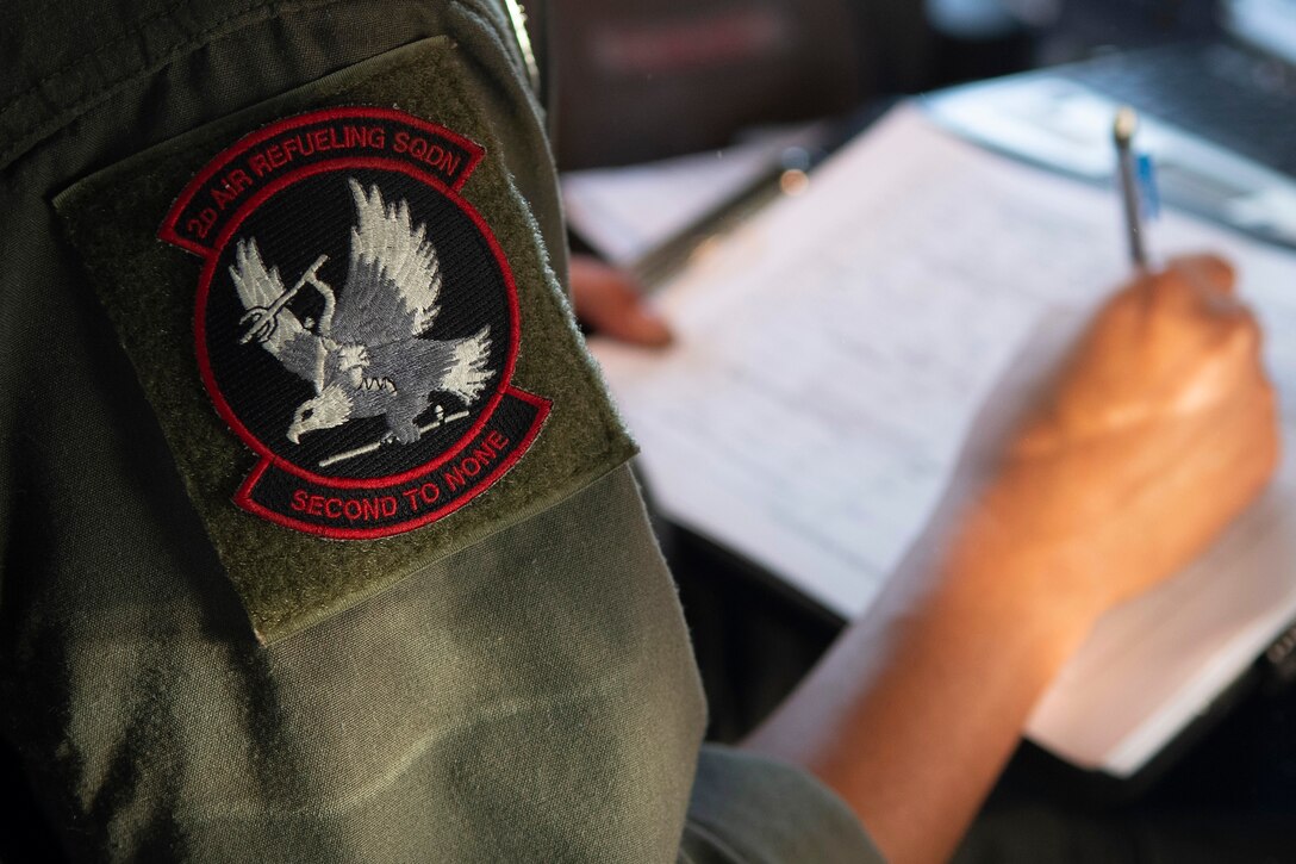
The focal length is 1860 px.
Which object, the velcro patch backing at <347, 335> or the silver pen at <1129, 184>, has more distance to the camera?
It would be the silver pen.
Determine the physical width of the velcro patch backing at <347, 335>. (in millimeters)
About 103 mm, judging by the image.
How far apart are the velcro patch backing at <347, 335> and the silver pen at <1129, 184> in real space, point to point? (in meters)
0.466 m or so.
